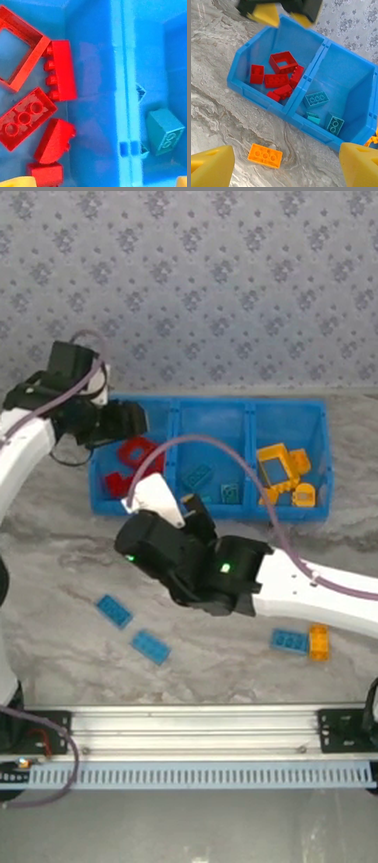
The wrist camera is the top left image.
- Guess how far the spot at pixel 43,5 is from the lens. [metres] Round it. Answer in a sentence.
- The z-distance from the camera to the spot at pixel 43,5 is 0.29 metres.
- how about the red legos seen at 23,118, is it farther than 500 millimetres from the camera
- No.
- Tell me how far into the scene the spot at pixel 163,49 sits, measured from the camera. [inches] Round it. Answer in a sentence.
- Along the camera's viewing axis, the spot at pixel 163,49 is 14 inches out.
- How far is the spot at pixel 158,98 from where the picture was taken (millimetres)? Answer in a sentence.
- Measured from the camera, the spot at pixel 158,98 is 351 millimetres away.
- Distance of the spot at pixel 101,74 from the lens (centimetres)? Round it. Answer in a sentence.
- The camera sees the spot at pixel 101,74 at a depth of 22 centimetres.
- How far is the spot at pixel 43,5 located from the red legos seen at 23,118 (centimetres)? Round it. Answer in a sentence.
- The 3D distance between the spot at pixel 43,5 and the red legos seen at 23,118 comes to 13 centimetres.
